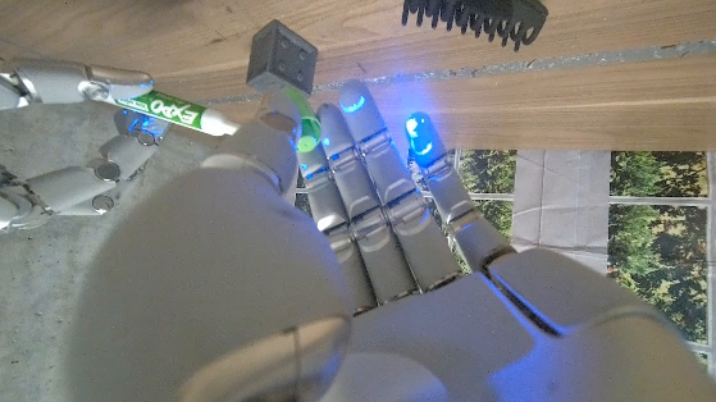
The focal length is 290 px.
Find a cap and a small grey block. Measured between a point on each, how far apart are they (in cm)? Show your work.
Cap: pixel (309, 126), depth ≈ 12.2 cm
Small grey block: pixel (283, 59), depth ≈ 30.5 cm
Offset in the image plane ≈ 14.8 cm
Depth offset = 30.5 - 12.2 = 18.3 cm
Straight-line distance = sqrt(offset in the image plane^2 + depth offset^2) = sqrt(14.8^2 + 18.3^2) = 23.5 cm
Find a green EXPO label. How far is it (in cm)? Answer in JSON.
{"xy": [182, 117], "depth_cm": 21.2}
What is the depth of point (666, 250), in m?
0.440
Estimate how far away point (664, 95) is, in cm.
31.8
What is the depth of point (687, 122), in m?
0.366
